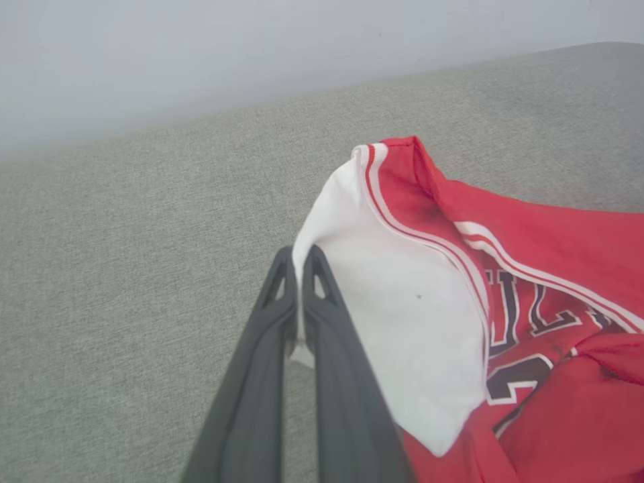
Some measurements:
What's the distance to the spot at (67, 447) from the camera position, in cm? 17.6 cm from the camera.
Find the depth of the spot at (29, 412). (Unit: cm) It's 18.3 cm away.
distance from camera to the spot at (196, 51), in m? Estimated at 0.415 m.
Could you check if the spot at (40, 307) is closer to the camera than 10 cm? no
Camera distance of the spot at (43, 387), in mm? 190 mm, roughly.
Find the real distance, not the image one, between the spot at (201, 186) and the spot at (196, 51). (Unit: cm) approx 25.4 cm
